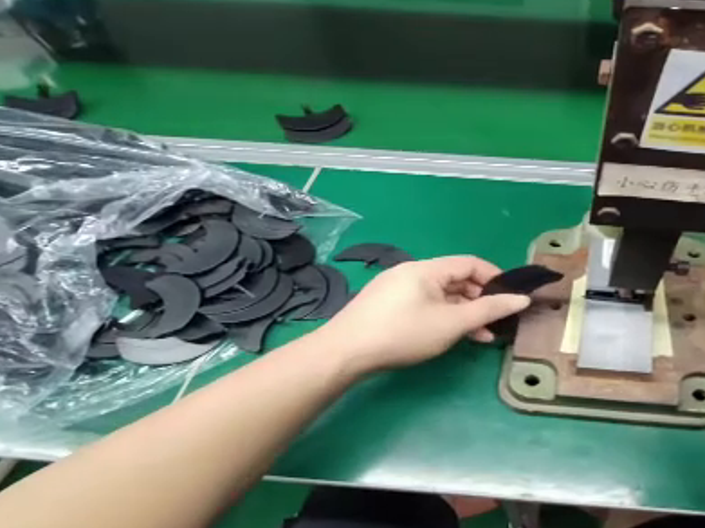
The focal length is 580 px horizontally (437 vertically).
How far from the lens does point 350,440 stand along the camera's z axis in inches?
16.56

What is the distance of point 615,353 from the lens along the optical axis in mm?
355

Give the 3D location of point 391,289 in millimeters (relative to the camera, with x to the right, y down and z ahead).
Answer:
(25, 22, 373)

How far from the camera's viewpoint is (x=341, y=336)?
1.156ft

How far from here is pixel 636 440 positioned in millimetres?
361

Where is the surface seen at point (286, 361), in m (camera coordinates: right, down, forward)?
(-0.034, 0.074, 0.343)

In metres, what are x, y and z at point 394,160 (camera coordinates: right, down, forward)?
(0.044, -0.138, 0.604)

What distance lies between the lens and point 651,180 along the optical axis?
249 millimetres

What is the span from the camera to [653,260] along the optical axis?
0.31 metres

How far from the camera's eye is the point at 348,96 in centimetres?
317.3

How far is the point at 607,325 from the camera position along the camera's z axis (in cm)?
37.4

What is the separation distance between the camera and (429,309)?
364mm
